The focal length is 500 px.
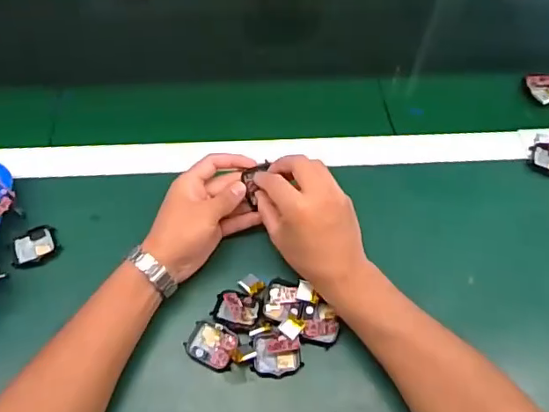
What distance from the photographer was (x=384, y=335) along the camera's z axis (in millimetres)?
423

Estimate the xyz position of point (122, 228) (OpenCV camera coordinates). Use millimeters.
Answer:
(-174, 26, 577)

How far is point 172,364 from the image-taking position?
0.456 meters

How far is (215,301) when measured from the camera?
0.484 m

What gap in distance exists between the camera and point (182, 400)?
0.446 m

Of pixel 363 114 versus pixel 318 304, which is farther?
pixel 363 114

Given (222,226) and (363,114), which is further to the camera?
(363,114)

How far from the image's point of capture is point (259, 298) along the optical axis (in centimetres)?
48.4

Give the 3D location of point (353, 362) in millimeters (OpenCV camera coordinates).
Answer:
(74, 146, 470)

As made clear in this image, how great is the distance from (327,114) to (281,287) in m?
0.469

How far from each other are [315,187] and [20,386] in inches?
11.27

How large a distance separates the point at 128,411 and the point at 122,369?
0.036m

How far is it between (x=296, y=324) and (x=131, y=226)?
0.237 m

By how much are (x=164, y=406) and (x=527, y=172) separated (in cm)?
45.1

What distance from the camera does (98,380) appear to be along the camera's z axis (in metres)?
0.428

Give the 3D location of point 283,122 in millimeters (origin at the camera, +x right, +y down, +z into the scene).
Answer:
(16, -147, 890)

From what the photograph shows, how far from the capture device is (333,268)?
0.438 meters

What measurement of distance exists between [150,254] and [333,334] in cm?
18.5

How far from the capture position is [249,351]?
0.461 meters

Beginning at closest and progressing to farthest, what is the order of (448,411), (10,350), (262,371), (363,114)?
(448,411) < (262,371) < (10,350) < (363,114)

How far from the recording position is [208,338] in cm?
46.6

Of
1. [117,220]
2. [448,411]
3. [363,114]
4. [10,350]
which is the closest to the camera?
[448,411]

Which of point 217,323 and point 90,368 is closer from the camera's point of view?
point 90,368
